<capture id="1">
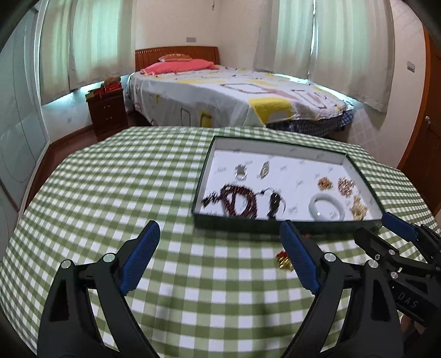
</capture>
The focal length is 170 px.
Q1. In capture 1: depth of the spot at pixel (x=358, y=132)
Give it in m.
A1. 1.24 meters.

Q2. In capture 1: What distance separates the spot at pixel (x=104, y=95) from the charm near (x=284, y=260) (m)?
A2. 2.12 meters.

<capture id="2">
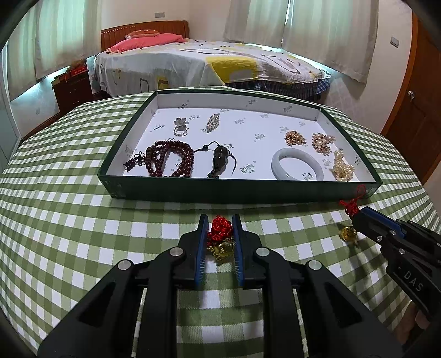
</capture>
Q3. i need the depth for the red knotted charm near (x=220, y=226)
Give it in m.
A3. 0.11 meters.

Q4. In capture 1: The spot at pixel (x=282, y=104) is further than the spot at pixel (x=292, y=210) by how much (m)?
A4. 0.31 meters.

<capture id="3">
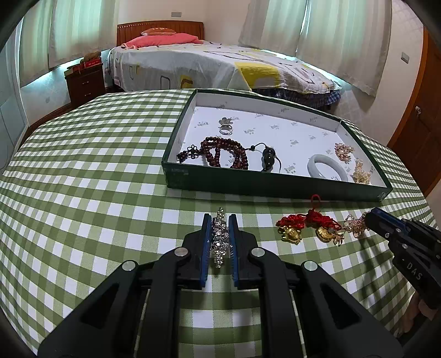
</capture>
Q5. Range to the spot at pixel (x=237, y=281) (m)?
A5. 0.06 meters.

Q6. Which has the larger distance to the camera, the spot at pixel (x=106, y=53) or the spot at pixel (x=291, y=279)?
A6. The spot at pixel (x=106, y=53).

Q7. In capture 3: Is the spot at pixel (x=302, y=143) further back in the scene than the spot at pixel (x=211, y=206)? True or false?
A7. True.

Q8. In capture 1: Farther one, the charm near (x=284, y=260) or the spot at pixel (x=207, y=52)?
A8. The spot at pixel (x=207, y=52).

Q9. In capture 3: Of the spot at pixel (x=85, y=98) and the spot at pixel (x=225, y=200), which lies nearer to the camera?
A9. The spot at pixel (x=225, y=200).

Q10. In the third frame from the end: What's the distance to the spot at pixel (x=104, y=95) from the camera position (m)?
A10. 1.41 meters.

